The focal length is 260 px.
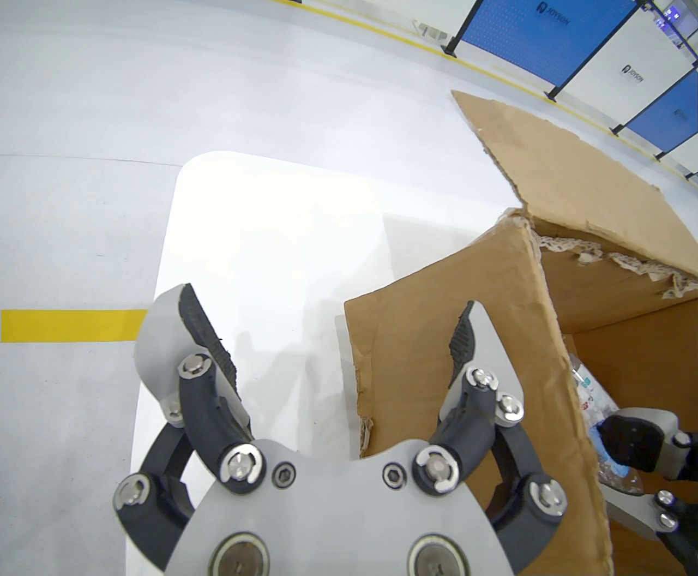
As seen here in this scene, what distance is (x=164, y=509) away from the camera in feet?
0.200

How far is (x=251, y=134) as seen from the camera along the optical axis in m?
1.180

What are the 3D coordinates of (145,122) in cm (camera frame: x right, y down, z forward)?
(-81.5, -71.9, 103.9)

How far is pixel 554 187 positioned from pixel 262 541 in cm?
19.5

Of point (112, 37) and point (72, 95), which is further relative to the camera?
point (112, 37)

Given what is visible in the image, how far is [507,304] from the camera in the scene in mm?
114

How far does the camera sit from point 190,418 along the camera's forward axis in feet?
0.225

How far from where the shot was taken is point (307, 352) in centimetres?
22.3

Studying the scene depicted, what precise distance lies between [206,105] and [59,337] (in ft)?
3.684

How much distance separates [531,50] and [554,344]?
3.719 metres

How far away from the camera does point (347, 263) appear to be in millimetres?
271

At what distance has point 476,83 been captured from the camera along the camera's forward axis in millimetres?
2199

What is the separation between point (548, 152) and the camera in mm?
161

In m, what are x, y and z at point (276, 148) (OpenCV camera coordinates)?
(-0.290, -0.670, 1.191)

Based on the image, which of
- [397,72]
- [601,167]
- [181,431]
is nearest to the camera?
[181,431]

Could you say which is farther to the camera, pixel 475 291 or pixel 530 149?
pixel 530 149

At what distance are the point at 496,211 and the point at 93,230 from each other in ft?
3.765

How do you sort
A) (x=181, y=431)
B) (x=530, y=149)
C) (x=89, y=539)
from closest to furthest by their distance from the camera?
(x=181, y=431), (x=530, y=149), (x=89, y=539)

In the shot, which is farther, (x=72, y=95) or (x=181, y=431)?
(x=72, y=95)

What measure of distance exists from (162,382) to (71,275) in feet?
3.377

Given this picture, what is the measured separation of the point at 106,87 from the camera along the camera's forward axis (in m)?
1.049

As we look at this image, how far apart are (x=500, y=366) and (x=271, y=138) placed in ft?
4.581

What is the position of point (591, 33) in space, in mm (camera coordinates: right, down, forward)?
(2469, -2546, 2145)
